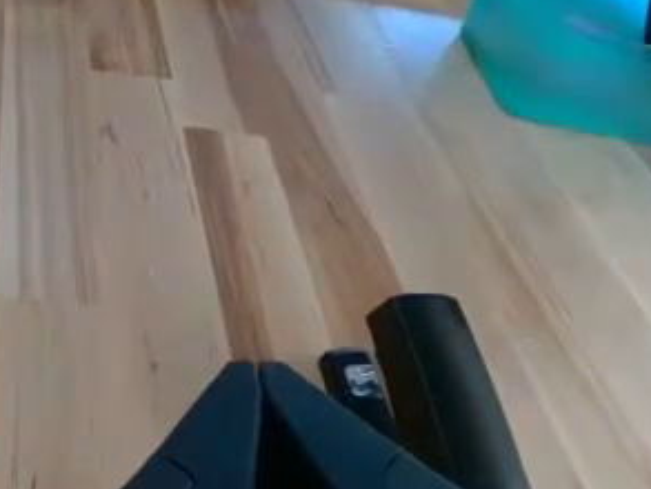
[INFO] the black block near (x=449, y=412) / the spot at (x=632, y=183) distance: 300 mm
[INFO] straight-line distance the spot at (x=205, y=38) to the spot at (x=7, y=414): 268 mm
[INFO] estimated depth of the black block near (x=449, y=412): 225 mm
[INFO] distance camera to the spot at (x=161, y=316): 265 mm
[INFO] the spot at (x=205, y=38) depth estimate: 416 mm
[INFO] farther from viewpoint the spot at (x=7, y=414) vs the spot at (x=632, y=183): The spot at (x=632, y=183)
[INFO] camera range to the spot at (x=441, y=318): 244 mm
